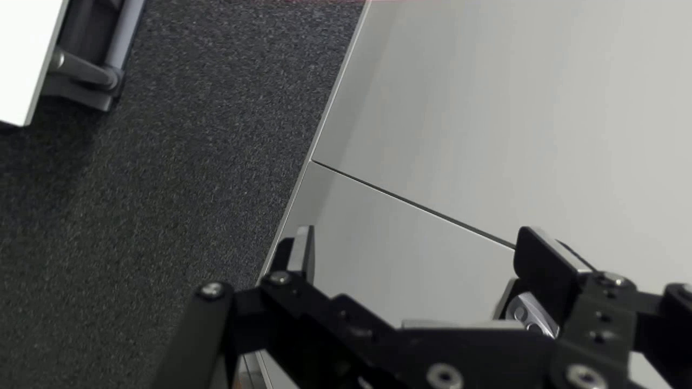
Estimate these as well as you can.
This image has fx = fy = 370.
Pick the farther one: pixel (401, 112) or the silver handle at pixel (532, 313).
The farther one is pixel (401, 112).
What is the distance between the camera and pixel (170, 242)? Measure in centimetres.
Estimated at 123.2 cm.
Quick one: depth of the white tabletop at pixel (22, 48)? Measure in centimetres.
The camera is 71.7 cm from the white tabletop at pixel (22, 48).
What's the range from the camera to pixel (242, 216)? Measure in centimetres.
Looks like 130.8 cm.
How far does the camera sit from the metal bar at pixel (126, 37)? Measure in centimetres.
Maybe 104.2 cm.
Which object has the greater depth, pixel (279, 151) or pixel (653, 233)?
Pixel (279, 151) is further away.
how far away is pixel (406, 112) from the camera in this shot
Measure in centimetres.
I'd estimate 88.2 cm.
